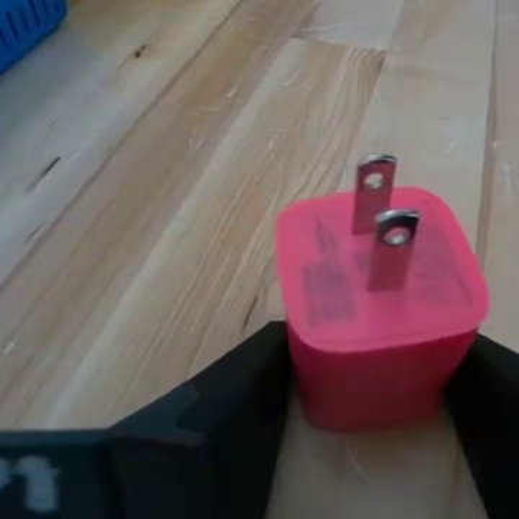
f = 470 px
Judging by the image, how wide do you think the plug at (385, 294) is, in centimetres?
Just about 3.4 cm.
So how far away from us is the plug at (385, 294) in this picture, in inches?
Roughly 3.0 in from the viewpoint.
